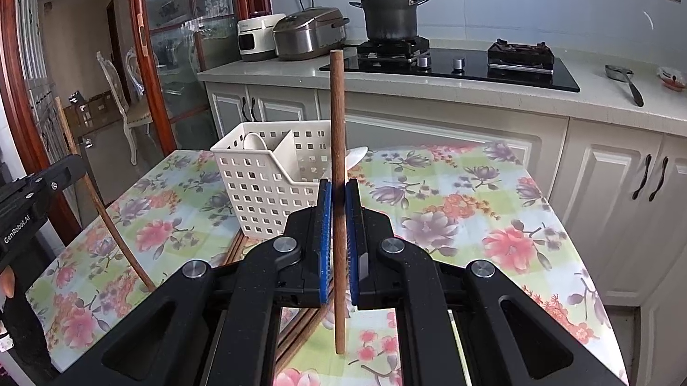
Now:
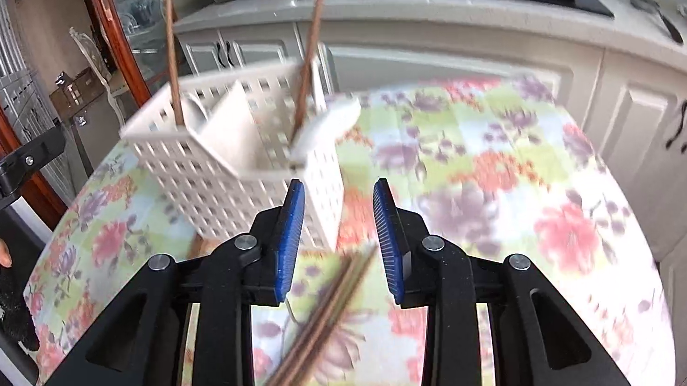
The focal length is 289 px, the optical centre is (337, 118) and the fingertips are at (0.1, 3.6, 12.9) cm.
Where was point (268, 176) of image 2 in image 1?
[311, 183]
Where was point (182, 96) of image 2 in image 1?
[248, 134]
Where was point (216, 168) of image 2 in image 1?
[278, 178]
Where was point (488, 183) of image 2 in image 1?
[452, 213]
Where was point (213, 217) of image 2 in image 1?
[261, 216]
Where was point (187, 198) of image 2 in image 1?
[246, 200]
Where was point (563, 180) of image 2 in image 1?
[511, 213]
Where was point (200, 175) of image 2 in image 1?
[265, 182]
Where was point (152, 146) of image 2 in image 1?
[234, 159]
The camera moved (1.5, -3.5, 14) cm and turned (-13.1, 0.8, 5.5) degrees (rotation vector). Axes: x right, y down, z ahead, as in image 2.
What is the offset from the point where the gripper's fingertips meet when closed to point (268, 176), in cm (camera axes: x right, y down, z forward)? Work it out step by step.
Match in image 1: (311, 183)
Lens distortion: small
With the camera's turn undone = (311, 183) rotated by (13.1, -0.8, -5.5) degrees = (311, 118)
Parallax in y = 118 - 176 = -58 px
Pixels from centre = 118 - 118 = 0 px
Depth = (focal length * move down - pixels from centre * move ahead) / parallax = (289 * (-3.5) - 0 * 14) / (-58) = (-1011.5 - 0) / (-58) = -1011.5 / (-58) = 17.4 cm
Right of the camera ~ -4.3 cm
Down from the camera ~ 3.6 cm
From the fingertips = (right, down, depth) - fingertips = (-4.3, 3.6, 17.4) - (0.1, 3.6, 12.9) = (-4.4, 0.0, 4.5) cm
Is that point where the fingertips would close? no
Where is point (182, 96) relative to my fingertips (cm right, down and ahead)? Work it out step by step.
Match in image 1: (248, 134)
Lens distortion: too large to triangulate
Estimated depth ~ 24.2 cm
Right of the camera ~ -14.4 cm
Down from the camera ~ -2.0 cm
From the fingertips = (right, down, depth) - fingertips = (-14.4, -2.0, 24.2) - (0.1, 3.6, 12.9) = (-14.5, -5.6, 11.3) cm
Is that point where the fingertips would close? no
